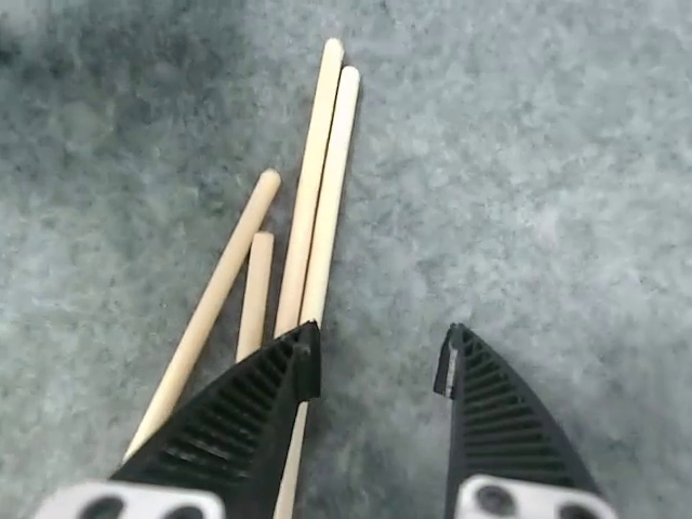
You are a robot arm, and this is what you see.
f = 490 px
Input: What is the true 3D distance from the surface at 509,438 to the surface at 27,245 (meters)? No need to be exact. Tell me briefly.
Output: A string stretched from the surface at 509,438 to the surface at 27,245 would measure 0.14 meters.
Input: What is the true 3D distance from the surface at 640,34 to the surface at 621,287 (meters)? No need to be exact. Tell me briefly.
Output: A string stretched from the surface at 640,34 to the surface at 621,287 would measure 0.08 meters.
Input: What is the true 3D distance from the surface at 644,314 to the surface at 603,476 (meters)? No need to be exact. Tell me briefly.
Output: A string stretched from the surface at 644,314 to the surface at 603,476 would measure 0.04 meters.
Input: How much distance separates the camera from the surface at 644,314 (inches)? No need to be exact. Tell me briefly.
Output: In camera coordinates, the surface at 644,314 has a depth of 5 inches.
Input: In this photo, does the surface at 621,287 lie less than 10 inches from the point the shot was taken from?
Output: Yes.
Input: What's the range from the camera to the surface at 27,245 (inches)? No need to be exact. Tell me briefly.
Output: The surface at 27,245 is at a depth of 6 inches.
